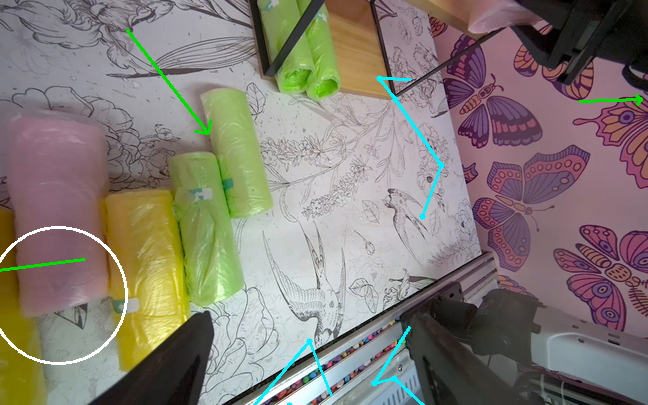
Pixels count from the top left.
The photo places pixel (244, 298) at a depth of 26 centimetres.
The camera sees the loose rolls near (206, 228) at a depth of 21 centimetres.
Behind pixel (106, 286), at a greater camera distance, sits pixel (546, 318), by 13 centimetres.
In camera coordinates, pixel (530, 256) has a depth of 56 centimetres.
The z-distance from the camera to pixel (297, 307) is 30 centimetres.
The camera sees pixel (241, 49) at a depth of 32 centimetres.
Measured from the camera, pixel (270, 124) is 32 centimetres away.
